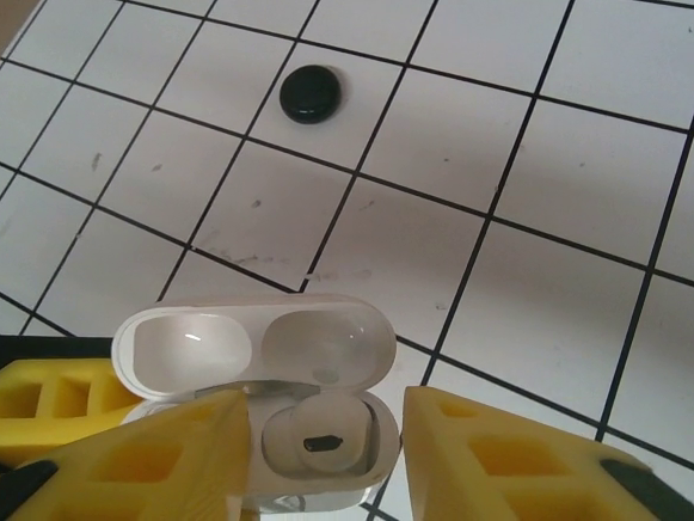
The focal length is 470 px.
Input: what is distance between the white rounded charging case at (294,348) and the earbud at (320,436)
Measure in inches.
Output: 0.8 inches
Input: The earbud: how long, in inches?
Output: 0.9 inches
